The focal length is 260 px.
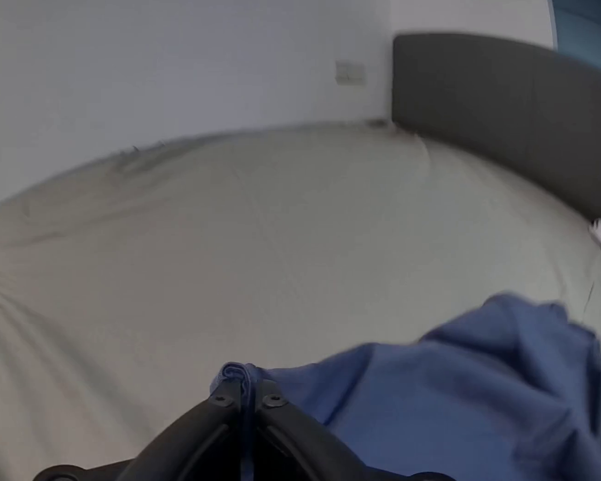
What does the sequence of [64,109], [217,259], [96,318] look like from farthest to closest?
[64,109], [217,259], [96,318]

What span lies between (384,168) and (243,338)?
57.9cm

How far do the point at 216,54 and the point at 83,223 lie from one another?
83.2 centimetres

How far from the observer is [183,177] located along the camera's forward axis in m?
0.566

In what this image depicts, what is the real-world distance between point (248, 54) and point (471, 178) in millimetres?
916

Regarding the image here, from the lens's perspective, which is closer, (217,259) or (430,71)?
(217,259)

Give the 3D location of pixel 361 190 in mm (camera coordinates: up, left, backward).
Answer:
(98, -122, -508)

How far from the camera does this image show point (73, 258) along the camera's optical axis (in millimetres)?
298

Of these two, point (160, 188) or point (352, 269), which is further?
point (160, 188)

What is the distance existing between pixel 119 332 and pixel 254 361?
0.461ft

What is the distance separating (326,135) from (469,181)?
1.811 feet

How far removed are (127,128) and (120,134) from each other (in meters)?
0.037

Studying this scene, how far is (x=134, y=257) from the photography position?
1.003 ft

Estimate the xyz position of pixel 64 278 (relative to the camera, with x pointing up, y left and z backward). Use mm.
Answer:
(-46, 324, -258)

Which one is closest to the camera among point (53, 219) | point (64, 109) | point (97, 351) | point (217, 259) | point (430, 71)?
point (97, 351)

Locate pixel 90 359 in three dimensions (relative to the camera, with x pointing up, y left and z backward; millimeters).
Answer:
(-109, 192, -171)

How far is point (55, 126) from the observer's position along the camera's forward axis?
2.086 feet

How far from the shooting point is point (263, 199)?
45.9 cm

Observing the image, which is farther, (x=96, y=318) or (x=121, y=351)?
(x=96, y=318)

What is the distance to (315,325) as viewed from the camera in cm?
23.5

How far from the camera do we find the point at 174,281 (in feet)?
0.894

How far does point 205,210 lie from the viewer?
1.381 feet

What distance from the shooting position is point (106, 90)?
691mm
